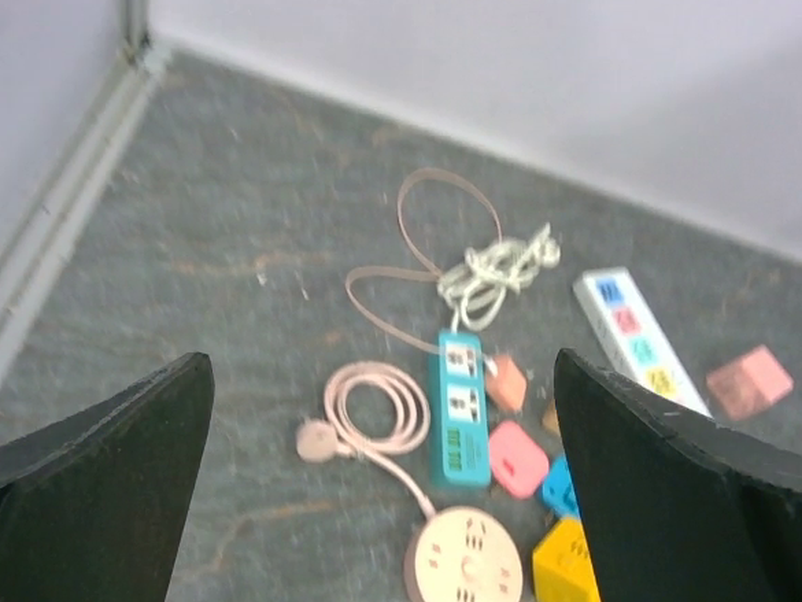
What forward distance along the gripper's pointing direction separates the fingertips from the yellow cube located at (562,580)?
about 4.4cm
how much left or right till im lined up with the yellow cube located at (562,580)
14.7cm to the right
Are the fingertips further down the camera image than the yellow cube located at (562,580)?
no
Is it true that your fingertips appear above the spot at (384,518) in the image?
yes
